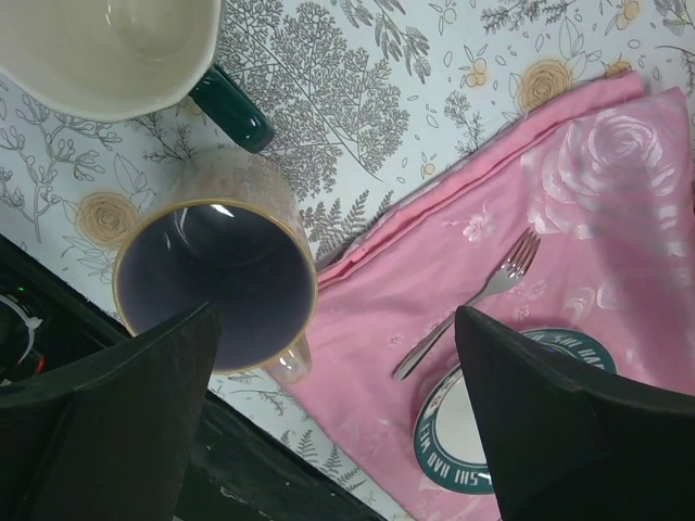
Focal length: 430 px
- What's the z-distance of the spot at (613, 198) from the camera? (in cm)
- Around 31.4 cm
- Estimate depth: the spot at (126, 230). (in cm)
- Around 28.0 cm
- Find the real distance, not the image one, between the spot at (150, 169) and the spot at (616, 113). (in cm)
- Around 30.6 cm
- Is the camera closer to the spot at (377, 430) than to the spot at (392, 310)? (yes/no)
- No
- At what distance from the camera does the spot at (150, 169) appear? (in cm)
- Around 26.6 cm
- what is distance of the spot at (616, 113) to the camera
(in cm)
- Around 28.0 cm
